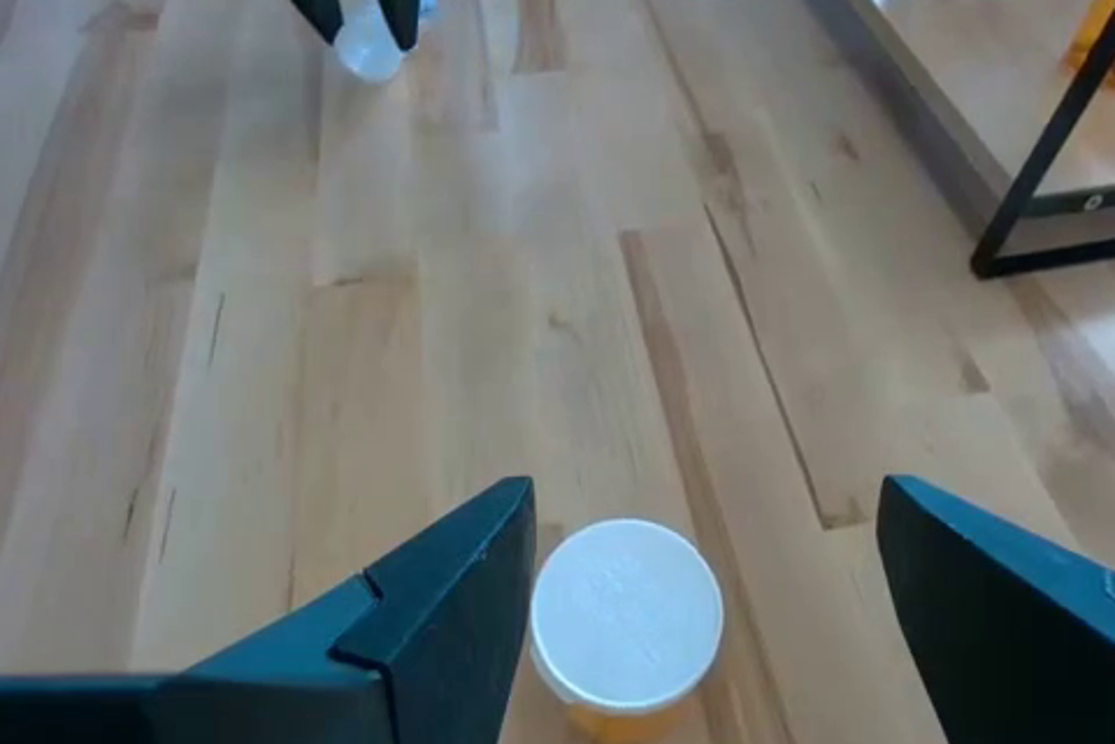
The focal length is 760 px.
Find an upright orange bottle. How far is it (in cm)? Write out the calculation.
Location: (626, 631)
Edge pixels: (562, 700), (688, 539)
Size in pixels = √((688 − 562)² + (700 − 539)²) = 204 px
Physical size ≈ 4.6 cm
Distance = focal length × physical size ÷ size in pixels = 760 × 4.6 ÷ 204 = 17.1 cm
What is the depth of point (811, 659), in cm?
23.3
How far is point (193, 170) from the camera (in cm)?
34.5
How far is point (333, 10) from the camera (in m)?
0.377
